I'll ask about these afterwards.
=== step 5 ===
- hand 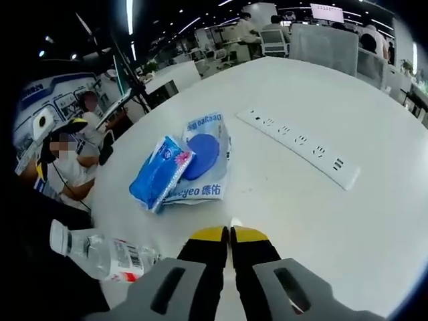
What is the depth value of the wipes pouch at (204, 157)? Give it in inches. Approximately 10.3 inches.
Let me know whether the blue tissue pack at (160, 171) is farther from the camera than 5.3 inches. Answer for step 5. Yes.
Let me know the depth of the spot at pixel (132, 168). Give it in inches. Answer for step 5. Approximately 13.7 inches.
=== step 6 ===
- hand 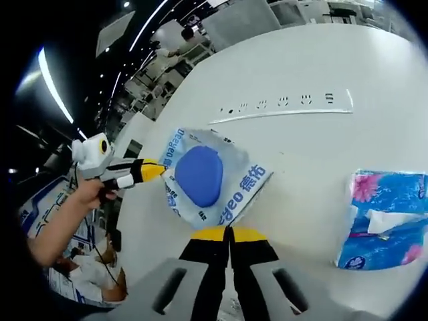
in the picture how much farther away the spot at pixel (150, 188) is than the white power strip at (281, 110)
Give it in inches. Approximately 5.8 inches.
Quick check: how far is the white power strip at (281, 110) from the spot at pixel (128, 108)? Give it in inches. Approximately 235.1 inches.
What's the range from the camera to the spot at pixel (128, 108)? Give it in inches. Approximately 166.1 inches.
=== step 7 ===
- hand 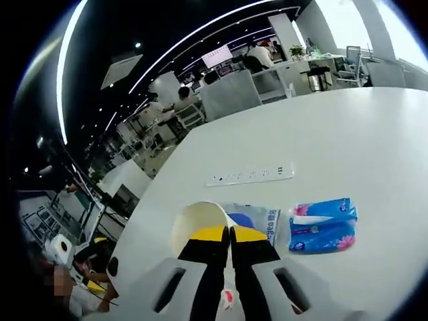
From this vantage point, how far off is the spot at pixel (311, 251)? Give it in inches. Approximately 7.7 inches.
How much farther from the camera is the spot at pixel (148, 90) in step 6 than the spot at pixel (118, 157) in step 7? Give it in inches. 67.3 inches.
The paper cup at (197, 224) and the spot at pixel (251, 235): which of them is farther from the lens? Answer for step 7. The paper cup at (197, 224).
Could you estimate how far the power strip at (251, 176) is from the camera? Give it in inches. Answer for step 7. Approximately 16.9 inches.
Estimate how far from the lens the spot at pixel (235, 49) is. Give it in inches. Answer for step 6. Approximately 21.1 inches.
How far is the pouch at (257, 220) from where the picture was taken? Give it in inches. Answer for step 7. Approximately 11.5 inches.
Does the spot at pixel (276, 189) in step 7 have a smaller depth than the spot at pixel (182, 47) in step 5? Yes.
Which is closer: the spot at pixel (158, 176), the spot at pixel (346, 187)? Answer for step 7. The spot at pixel (346, 187).
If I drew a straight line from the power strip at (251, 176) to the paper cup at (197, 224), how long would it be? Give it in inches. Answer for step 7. Approximately 11.4 inches.
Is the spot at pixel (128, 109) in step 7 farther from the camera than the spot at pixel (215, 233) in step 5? Yes.
